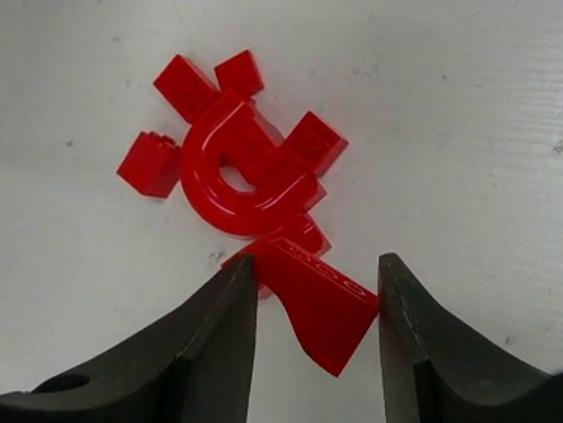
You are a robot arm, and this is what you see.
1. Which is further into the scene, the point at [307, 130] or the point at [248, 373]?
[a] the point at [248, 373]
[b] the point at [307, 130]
b
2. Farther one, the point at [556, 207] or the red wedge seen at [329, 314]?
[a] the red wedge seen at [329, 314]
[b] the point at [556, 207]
b
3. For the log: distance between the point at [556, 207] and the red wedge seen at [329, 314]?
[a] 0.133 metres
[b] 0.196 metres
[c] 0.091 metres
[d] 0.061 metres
c
